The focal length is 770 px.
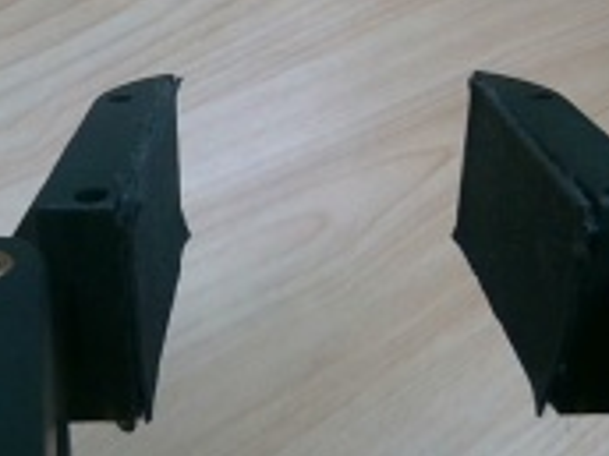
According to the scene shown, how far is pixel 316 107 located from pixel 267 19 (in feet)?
0.127

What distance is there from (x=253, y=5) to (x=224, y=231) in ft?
0.290

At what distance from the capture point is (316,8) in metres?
0.254

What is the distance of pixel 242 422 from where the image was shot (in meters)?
0.177

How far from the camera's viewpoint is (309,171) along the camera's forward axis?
0.218 m

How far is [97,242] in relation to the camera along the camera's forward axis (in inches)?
3.11

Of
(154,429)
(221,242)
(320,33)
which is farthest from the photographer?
(320,33)

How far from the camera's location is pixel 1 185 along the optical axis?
0.195 metres

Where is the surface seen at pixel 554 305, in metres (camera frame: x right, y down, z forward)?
(0.028, 0.009, 0.088)

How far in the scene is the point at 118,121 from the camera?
0.097 meters

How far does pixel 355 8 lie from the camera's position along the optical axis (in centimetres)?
25.8

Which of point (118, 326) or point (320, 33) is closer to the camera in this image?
point (118, 326)

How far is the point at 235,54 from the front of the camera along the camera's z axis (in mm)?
236

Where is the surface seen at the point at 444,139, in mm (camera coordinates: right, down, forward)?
(43, -27, 236)

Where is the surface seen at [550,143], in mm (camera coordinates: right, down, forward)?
(29, -10, 91)

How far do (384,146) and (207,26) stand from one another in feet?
0.224

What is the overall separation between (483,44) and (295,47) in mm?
68

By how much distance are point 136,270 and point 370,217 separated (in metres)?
0.137

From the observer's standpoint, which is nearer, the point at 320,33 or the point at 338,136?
the point at 338,136

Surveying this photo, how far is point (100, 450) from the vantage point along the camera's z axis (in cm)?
16.7

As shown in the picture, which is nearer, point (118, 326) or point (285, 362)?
point (118, 326)

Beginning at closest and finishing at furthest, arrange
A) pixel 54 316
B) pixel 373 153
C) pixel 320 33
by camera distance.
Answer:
pixel 54 316, pixel 373 153, pixel 320 33
